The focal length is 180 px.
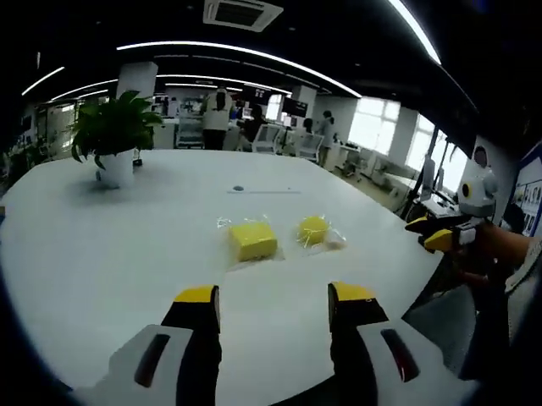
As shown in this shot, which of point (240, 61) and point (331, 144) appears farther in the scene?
point (240, 61)

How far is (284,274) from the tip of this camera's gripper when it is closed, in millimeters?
230

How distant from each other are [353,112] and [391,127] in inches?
61.78

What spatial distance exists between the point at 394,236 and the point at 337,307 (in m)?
0.64

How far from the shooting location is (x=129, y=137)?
41.0 cm

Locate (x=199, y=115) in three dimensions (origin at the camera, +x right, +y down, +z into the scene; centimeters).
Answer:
(-126.7, -149.7, 259.5)

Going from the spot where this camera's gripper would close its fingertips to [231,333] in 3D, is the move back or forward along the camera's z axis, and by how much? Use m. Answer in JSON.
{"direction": "forward", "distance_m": 0.080}

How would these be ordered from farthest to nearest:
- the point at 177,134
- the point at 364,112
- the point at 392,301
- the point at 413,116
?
1. the point at 364,112
2. the point at 413,116
3. the point at 177,134
4. the point at 392,301

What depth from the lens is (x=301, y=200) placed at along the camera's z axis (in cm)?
66.4

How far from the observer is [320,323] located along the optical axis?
0.24m

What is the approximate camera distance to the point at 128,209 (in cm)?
38.2

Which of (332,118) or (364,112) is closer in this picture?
(332,118)

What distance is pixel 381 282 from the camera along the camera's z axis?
34.5 cm

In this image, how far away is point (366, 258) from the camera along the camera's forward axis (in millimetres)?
420

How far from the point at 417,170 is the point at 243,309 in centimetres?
521.2

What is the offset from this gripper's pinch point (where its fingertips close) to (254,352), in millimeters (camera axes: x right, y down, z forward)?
(-25, 156, 59)

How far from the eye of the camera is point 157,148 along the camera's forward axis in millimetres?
2498

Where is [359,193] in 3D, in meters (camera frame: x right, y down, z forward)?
(0.476, -0.057, 0.920)

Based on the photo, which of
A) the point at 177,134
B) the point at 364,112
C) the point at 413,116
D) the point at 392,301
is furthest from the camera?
the point at 364,112

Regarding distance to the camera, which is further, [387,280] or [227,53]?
[227,53]

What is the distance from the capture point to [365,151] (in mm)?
4531

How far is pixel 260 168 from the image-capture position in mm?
922

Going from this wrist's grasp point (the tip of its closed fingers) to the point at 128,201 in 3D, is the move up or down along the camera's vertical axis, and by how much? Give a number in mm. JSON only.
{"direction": "up", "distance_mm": 56}

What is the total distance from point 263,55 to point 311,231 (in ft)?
15.14

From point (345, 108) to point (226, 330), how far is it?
6849 millimetres

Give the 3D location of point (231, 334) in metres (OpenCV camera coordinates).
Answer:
(-0.061, 0.189, 0.203)

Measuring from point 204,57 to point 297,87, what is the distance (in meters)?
3.76
